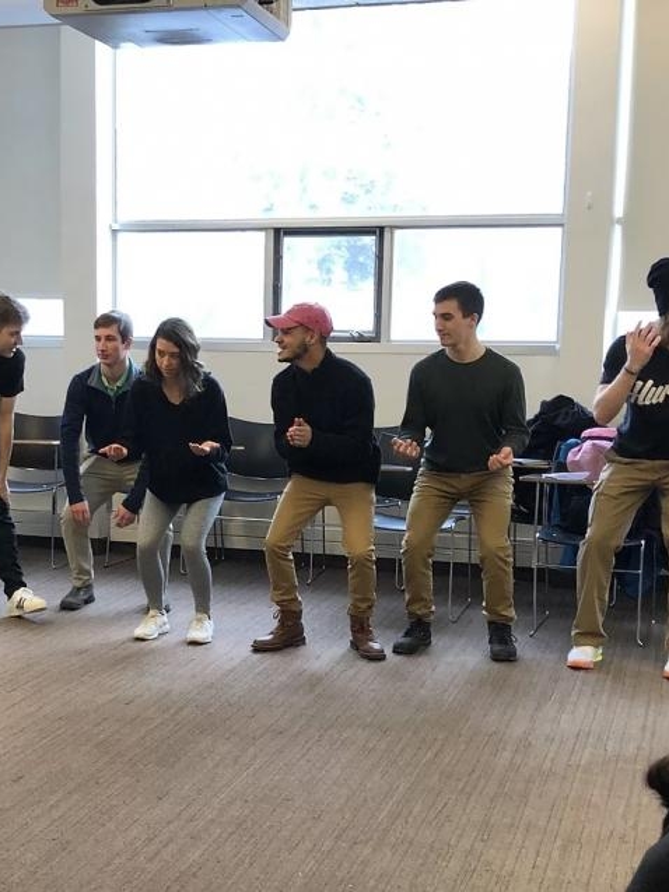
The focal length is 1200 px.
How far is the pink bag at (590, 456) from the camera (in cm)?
541.4
